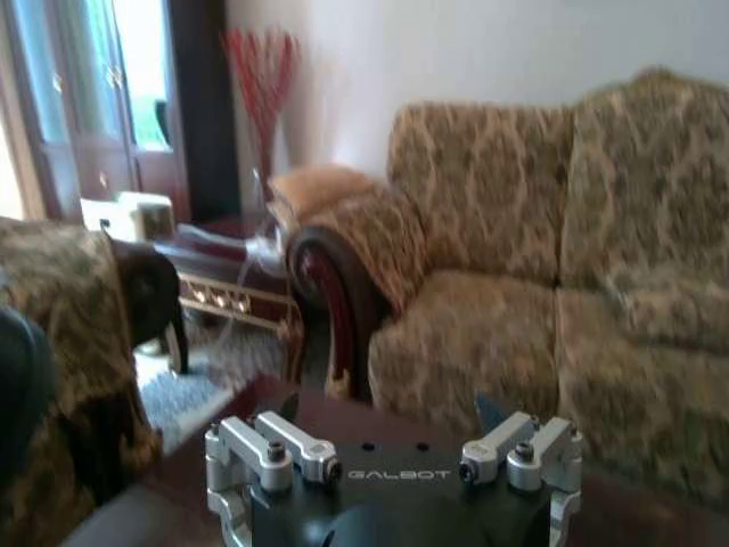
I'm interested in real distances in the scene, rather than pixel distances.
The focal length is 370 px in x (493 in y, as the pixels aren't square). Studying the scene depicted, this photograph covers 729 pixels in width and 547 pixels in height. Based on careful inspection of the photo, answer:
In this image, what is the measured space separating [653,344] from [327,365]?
100.7 centimetres

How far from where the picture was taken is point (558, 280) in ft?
4.730

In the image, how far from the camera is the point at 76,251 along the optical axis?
0.931m

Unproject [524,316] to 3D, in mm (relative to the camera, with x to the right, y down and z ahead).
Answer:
(502, 91, 1183)

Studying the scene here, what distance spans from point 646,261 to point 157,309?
1.589m

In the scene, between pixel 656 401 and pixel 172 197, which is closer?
pixel 656 401

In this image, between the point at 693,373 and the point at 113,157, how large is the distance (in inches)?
111.32

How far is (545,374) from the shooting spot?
0.966m

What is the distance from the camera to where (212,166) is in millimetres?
2196

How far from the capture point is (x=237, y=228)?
1853mm

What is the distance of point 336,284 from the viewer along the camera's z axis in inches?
46.59

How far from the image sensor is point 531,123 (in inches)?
57.19

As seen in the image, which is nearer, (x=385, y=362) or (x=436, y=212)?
(x=385, y=362)

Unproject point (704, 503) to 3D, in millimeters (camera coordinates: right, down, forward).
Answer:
(765, 384, 835)

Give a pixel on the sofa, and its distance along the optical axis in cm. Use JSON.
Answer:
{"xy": [513, 275], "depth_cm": 148.0}

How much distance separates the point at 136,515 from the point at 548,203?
1459 millimetres

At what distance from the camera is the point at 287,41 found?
2.010 m

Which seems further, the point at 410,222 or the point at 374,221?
the point at 410,222
